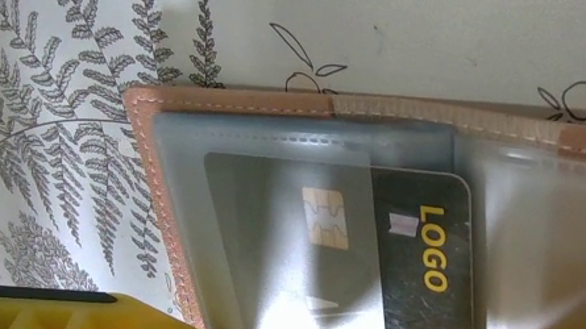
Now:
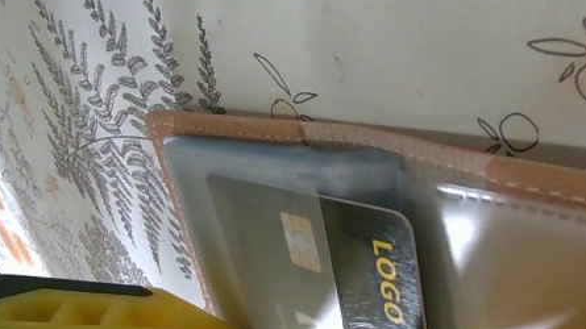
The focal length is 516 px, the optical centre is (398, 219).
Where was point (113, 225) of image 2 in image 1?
[51, 222]
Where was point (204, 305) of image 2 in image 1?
[172, 306]
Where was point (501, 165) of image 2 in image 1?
[576, 132]
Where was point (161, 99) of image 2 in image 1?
[137, 75]
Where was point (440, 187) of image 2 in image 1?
[501, 157]
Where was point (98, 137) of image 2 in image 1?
[41, 121]
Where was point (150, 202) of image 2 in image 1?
[108, 193]
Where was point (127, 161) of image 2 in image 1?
[80, 147]
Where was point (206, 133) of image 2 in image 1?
[206, 109]
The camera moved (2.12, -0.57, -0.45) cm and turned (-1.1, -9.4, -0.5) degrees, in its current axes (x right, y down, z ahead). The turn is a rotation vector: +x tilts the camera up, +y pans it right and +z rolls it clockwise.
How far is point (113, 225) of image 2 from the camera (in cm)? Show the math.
In image 1: (51, 222)
Lens distortion: too large to triangulate
Depth by eye ≈ 20.4 cm
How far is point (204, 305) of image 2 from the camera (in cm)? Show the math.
In image 1: (172, 306)
Lens distortion: small
Without the rotation = (172, 306) rotated by (1.1, 9.4, 0.5) degrees = (267, 290)
Disparity in x = 267 - 204 = 63 px
Pixels from centre = 267 - 398 = -131 px
Depth = (focal length · move right - pixels from centre · move ahead) / disparity = (516 · 2.12 - (-131) · (-0.45)) / 63 = (1093.92 - 58.95) / 63 = 1034.97 / 63 = 16.4 cm
